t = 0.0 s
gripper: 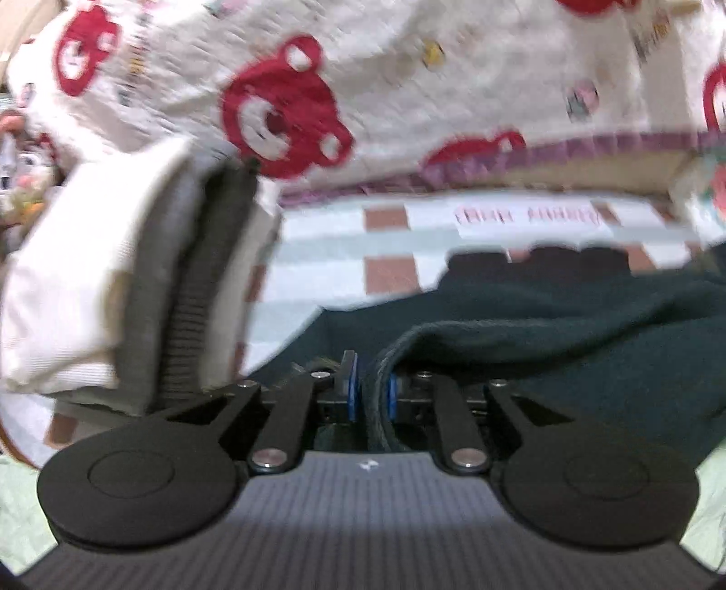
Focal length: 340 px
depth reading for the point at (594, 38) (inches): 14.2
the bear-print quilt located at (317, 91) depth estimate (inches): 18.3
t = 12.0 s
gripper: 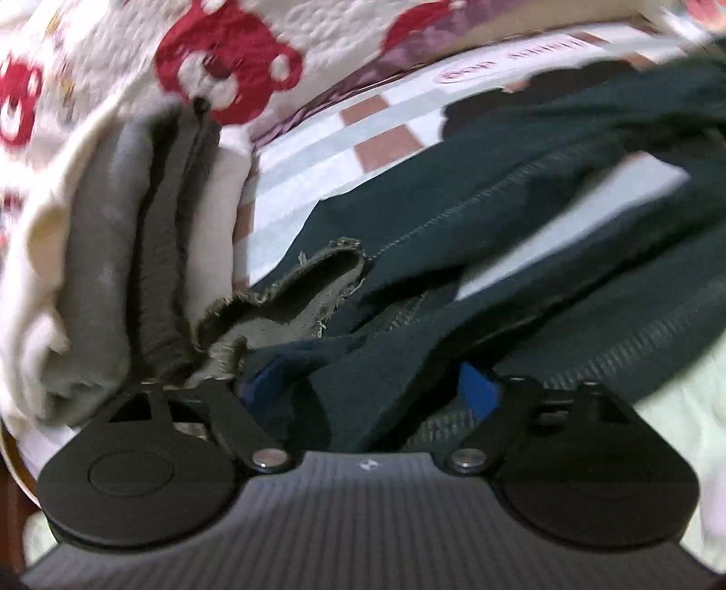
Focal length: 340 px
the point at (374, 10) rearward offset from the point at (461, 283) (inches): 6.9
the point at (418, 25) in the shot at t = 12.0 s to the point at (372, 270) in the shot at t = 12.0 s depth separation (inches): 7.7
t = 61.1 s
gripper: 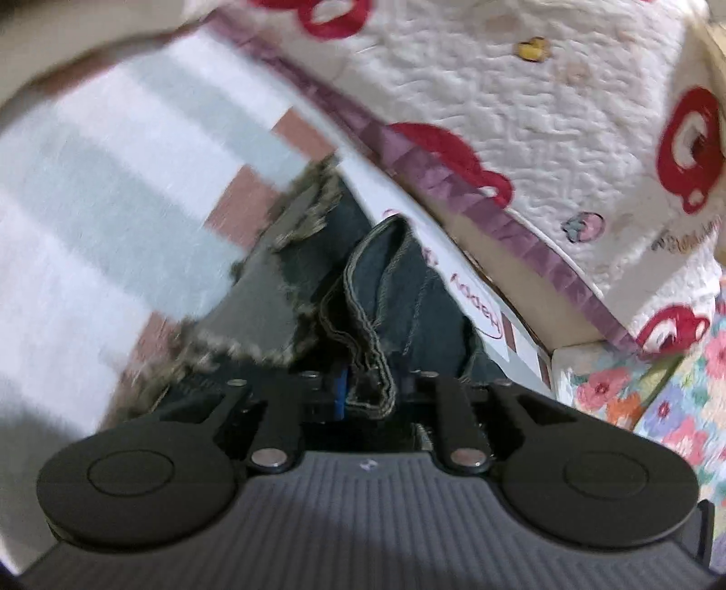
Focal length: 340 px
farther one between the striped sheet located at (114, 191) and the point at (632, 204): point at (632, 204)
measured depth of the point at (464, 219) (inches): 18.0
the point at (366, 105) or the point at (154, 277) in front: point at (154, 277)
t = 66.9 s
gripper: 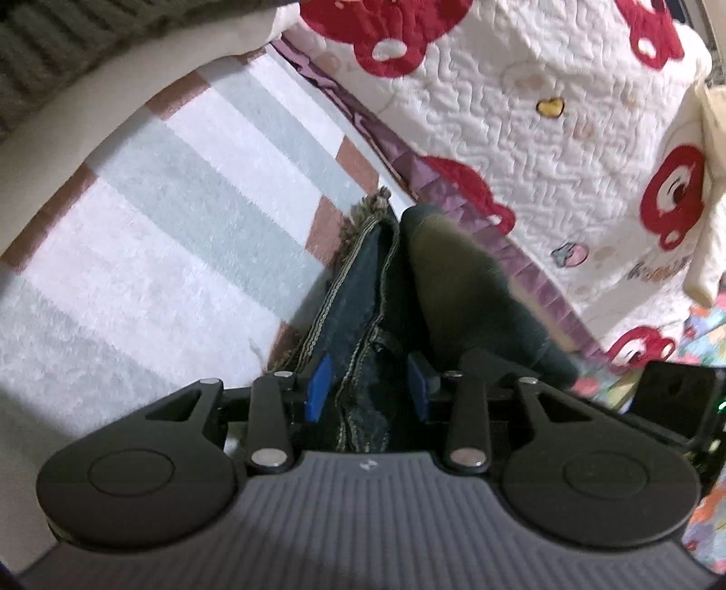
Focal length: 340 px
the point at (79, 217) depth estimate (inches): 4.2
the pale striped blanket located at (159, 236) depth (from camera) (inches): 5.6
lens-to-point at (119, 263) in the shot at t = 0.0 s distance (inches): 7.8
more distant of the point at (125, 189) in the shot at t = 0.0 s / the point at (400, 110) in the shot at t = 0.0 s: point at (400, 110) in the shot at t = 0.0 s
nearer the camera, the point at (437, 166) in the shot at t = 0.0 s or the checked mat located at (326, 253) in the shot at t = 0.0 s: checked mat located at (326, 253) in the shot at t = 0.0 s
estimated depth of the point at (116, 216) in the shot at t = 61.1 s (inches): 5.2
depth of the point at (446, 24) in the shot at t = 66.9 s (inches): 11.8
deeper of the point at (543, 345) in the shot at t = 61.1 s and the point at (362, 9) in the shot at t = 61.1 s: point at (543, 345) in the shot at t = 61.1 s
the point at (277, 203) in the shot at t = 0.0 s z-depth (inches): 21.5
